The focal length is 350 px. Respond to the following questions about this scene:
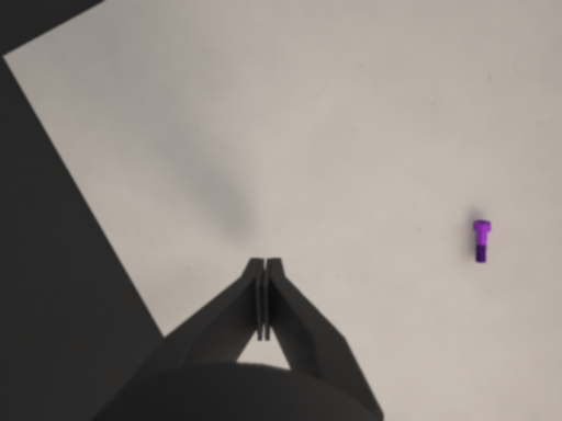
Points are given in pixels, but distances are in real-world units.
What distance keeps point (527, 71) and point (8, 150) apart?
0.26 m

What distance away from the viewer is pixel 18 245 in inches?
7.47

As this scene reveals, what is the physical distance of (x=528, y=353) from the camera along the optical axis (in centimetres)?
19.1

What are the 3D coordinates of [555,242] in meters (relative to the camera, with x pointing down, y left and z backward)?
(0.017, -0.140, -0.176)

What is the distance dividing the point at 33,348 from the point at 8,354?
0.056 feet

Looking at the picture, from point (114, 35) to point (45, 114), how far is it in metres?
0.05

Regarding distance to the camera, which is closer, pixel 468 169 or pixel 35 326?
pixel 468 169

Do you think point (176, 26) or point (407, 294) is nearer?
point (176, 26)

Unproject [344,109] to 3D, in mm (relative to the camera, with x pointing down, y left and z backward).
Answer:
(-49, -30, -165)

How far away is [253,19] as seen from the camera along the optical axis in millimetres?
157

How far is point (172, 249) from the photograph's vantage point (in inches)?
7.26

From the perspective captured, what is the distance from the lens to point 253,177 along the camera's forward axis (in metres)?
0.17

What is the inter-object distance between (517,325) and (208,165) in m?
0.19

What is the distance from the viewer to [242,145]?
0.17 metres

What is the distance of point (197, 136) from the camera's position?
0.17m

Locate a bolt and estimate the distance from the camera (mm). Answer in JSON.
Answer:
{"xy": [481, 239], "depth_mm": 171}

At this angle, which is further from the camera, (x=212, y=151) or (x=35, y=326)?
(x=35, y=326)

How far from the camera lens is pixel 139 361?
20.4cm
